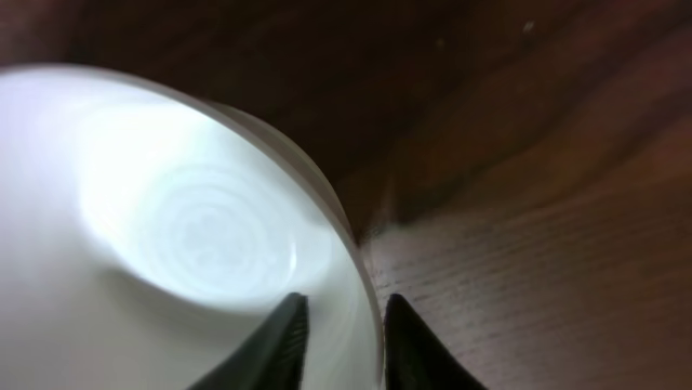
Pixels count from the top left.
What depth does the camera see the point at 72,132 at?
3.9 in
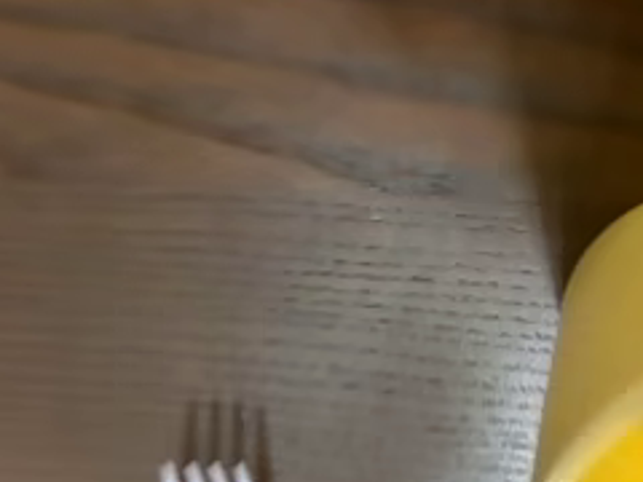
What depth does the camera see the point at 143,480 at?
8.4 in
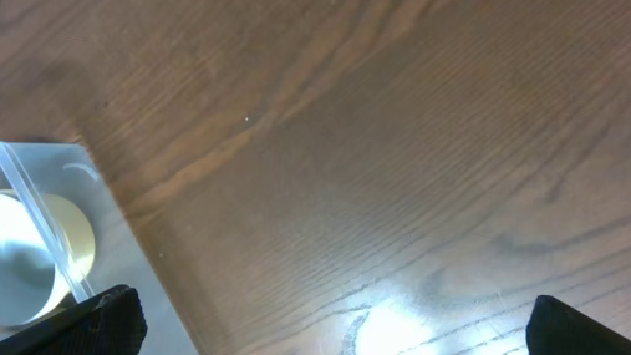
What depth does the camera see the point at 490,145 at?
12.6 in
